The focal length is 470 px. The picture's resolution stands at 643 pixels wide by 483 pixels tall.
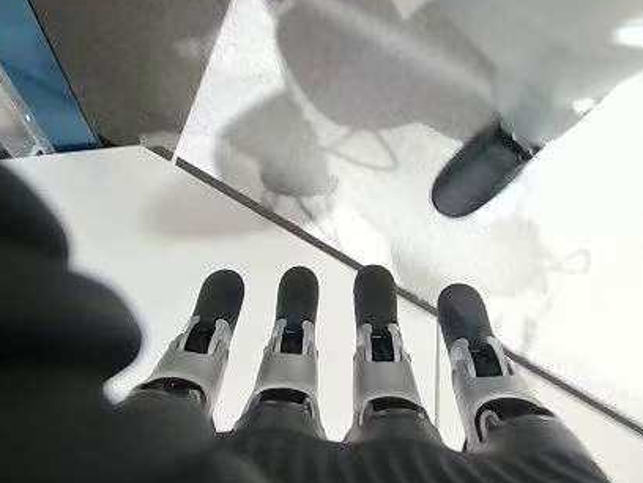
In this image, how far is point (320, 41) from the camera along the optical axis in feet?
1.797

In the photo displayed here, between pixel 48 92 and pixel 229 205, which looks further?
pixel 229 205

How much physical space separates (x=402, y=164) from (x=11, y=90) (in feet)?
1.270

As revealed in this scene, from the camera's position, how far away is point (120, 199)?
0.431 metres

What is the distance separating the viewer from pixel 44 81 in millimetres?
371

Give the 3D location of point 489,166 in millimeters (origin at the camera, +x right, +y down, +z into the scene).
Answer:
(176, -78, 515)

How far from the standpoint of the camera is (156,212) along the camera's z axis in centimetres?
44.8

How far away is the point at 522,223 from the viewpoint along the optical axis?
547 mm

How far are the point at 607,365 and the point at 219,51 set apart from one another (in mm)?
589

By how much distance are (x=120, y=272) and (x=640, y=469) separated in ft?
1.580

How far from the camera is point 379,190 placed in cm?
57.2

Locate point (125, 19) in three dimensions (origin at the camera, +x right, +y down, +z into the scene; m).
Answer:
(-0.234, -0.262, 0.576)

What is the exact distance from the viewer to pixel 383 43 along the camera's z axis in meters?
0.536

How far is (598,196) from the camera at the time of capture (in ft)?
1.723

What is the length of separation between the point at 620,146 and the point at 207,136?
46.0cm

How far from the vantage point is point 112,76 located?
0.588m

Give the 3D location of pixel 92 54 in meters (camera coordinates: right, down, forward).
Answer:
(-0.284, -0.229, 0.592)

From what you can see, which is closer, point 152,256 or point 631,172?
point 152,256

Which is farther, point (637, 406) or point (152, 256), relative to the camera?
point (637, 406)

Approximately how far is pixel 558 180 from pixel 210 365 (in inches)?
20.48

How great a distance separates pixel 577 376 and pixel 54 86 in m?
0.624
